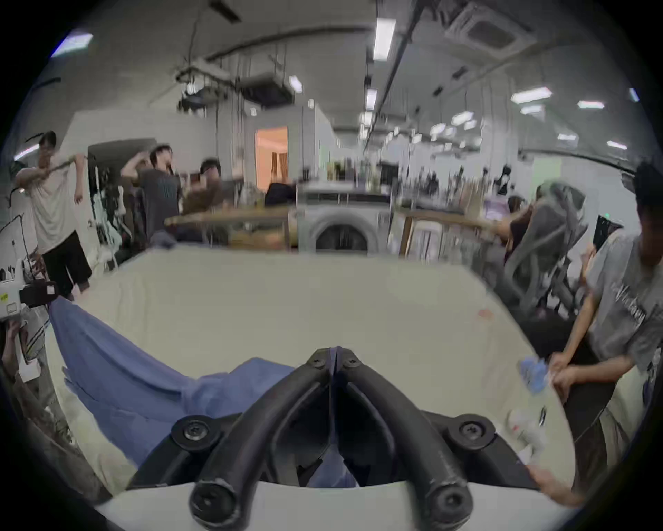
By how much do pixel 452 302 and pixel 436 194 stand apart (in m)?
8.066

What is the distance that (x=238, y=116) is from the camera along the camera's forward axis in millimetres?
4449

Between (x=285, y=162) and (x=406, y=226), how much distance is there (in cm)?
552.4

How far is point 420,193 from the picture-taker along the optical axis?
23.990ft

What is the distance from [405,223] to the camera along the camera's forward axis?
3.956 feet

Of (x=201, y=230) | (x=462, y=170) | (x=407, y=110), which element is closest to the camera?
(x=201, y=230)

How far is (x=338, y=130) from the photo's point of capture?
6416mm

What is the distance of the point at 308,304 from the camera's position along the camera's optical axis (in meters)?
0.607

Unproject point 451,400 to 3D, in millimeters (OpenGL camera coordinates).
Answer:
(252, -281, -297)

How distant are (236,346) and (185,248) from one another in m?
0.982

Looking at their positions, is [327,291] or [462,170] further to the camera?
[462,170]

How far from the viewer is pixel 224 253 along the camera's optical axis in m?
0.989

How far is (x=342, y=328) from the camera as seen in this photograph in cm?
51.5

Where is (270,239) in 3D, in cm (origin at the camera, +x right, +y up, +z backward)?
(-51.0, 21.9, -157.4)

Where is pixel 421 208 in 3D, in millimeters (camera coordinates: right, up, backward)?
(571, 362, -1130)

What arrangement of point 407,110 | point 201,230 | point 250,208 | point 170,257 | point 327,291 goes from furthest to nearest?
point 407,110, point 201,230, point 250,208, point 170,257, point 327,291

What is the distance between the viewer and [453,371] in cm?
36.2

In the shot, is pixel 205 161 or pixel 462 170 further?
pixel 462 170

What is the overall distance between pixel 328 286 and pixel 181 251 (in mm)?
990

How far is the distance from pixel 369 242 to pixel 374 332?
0.834 meters

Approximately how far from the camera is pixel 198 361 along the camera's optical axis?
14.57 inches

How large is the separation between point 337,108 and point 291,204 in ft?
23.524

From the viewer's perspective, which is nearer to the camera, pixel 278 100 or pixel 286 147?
pixel 278 100
